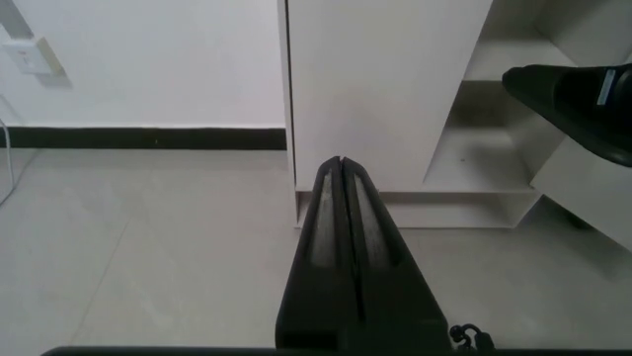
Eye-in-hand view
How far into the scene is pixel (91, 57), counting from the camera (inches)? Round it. I'd estimate 30in.
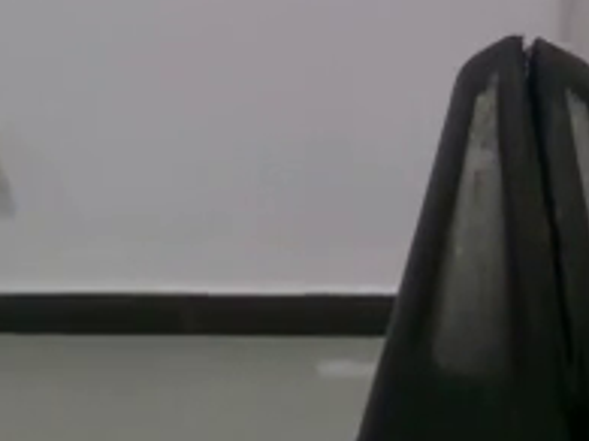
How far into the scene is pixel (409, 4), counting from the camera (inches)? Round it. I'd estimate 34in.
